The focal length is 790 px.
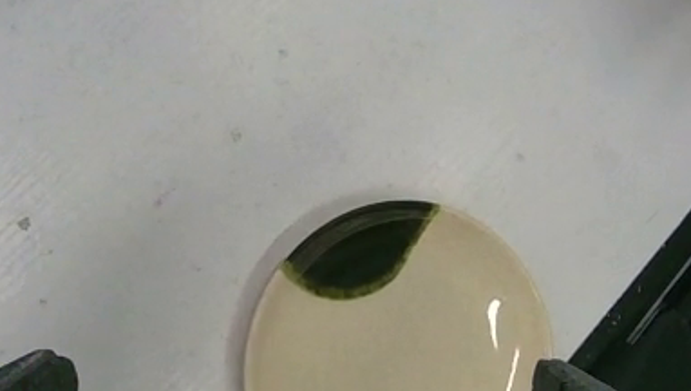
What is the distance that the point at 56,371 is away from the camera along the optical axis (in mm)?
138

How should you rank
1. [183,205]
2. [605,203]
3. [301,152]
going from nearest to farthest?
[183,205]
[301,152]
[605,203]

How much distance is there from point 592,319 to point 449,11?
17.1 centimetres

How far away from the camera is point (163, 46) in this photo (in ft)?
1.09

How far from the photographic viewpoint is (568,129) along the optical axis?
41.1 centimetres

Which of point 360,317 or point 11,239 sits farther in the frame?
point 360,317

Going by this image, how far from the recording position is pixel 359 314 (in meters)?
0.35

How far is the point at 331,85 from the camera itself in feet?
1.18

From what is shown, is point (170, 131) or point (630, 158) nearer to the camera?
point (170, 131)

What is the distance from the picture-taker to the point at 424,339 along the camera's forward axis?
1.173 ft

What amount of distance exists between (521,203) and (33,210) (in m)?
0.23

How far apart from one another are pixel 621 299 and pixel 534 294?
73mm

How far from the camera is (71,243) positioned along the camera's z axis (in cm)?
30.6

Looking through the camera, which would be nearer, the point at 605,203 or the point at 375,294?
the point at 375,294

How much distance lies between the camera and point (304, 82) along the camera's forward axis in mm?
355

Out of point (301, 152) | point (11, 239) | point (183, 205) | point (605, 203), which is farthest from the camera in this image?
point (605, 203)

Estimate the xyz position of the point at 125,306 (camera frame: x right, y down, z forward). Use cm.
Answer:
(-8.9, 4.5, 31.1)

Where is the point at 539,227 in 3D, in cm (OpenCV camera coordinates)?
(9.8, 1.7, 39.7)

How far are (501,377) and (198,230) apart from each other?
0.525ft

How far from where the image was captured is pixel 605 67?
425 mm

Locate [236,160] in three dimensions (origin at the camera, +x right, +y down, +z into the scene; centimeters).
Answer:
(-4.7, -1.4, 33.8)

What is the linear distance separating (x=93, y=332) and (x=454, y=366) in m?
0.16

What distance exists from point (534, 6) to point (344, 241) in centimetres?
16.7
